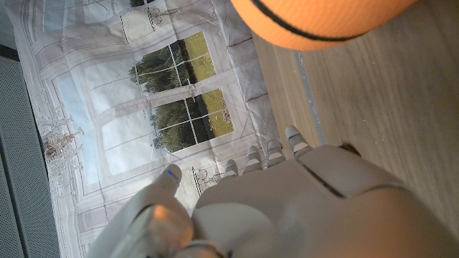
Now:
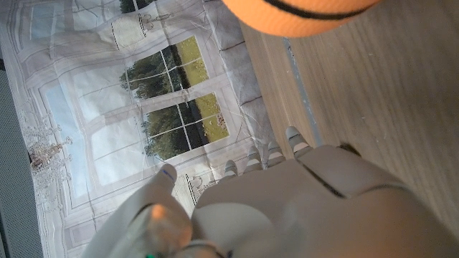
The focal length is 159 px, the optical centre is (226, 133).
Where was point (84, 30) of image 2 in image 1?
[95, 23]
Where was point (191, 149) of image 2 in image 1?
[197, 143]
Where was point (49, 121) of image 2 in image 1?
[61, 112]
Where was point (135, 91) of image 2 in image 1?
[144, 85]
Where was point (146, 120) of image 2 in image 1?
[155, 113]
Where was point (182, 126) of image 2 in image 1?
[189, 120]
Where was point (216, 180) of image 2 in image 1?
[220, 174]
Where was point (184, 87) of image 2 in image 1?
[191, 82]
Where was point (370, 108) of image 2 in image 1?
[371, 112]
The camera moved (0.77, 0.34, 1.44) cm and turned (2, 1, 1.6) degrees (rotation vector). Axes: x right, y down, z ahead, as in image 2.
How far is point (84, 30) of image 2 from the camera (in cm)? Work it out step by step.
Match in image 1: (95, 23)
Lens distortion: small, but non-square pixels can throw off triangulation
Depth ≈ 58.4 cm
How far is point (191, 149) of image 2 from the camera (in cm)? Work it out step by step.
Match in image 1: (197, 143)
Lens distortion: small
With the camera's turn undone = (197, 143) rotated by (-2, -1, -1.6) degrees = (194, 149)
Shift in x = 194 − 191 = 3 px, too small to triangulate
Depth ≈ 48.3 cm
